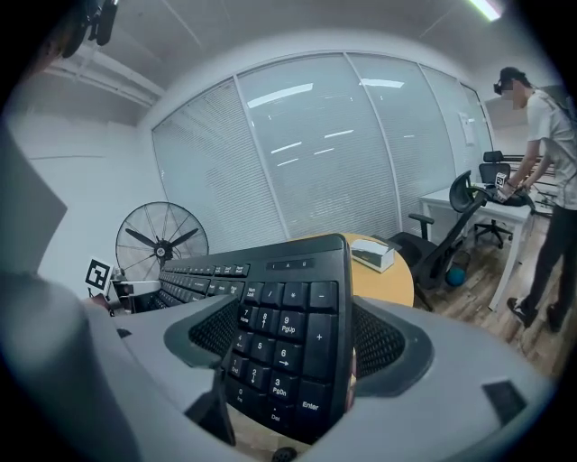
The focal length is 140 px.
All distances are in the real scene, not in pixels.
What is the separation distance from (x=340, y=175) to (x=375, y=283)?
0.871 m

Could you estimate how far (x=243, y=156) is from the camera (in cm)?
98.3

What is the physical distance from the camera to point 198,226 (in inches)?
38.82

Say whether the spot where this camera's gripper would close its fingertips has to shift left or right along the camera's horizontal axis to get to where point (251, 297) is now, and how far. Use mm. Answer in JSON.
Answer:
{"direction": "left", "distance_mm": 26}

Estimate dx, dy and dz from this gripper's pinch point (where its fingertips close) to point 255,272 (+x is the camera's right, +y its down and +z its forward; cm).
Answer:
(-2.4, -1.5, 1.2)

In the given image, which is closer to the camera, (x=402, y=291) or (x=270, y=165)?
(x=402, y=291)

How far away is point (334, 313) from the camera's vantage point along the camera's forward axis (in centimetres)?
8.3

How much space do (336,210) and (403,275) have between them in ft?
2.578

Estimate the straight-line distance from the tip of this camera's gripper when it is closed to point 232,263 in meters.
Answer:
0.061

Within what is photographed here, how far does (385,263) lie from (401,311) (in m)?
0.444

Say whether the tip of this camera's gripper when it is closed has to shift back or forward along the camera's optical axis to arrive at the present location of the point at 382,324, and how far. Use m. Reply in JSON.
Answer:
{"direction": "back", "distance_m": 0.046}

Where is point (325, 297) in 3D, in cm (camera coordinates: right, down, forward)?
(2.5, 4.9, 9.1)

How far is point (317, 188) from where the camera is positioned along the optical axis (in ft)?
3.408

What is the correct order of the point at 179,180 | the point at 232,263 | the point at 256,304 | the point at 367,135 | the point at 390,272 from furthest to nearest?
the point at 179,180
the point at 367,135
the point at 390,272
the point at 232,263
the point at 256,304

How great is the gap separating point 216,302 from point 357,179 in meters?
1.190

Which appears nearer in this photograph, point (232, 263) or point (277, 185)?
point (232, 263)

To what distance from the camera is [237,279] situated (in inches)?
4.78

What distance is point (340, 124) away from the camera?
882 millimetres

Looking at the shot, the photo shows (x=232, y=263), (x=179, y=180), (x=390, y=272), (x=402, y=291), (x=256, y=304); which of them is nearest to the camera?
(x=256, y=304)

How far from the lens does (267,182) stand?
1.040 m

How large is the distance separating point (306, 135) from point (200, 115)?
3.181 feet

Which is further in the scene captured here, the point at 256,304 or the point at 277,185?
the point at 277,185

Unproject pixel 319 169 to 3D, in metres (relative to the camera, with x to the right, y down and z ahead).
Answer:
(0.231, -0.472, 0.996)

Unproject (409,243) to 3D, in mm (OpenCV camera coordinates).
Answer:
(952, 107, 874)

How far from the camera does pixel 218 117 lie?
882mm

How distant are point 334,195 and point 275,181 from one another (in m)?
0.488

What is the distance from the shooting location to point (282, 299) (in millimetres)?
99
